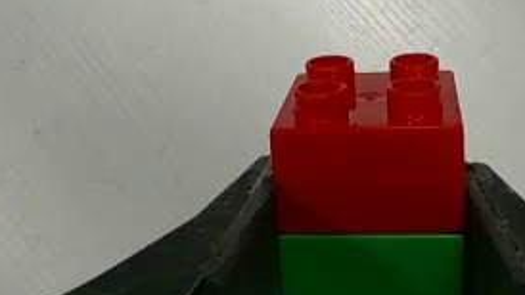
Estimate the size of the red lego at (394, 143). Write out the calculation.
Real size ≈ 3.1 cm
Edges: (271, 143), (462, 143)
Size in the image = 462 − 271 = 191 px
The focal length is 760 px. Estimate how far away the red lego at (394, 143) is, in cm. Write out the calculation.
Distance from the camera = focal length × real size ÷ size in the image = 760 × 3.1 ÷ 191 = 12.3 cm
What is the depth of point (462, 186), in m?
0.126
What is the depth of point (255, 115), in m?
0.361
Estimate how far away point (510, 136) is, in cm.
36.7
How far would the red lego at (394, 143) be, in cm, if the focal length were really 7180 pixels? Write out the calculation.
Distance from the camera = focal length × real size ÷ size in the image = 7180 × 3.1 ÷ 191 = 116.5 cm
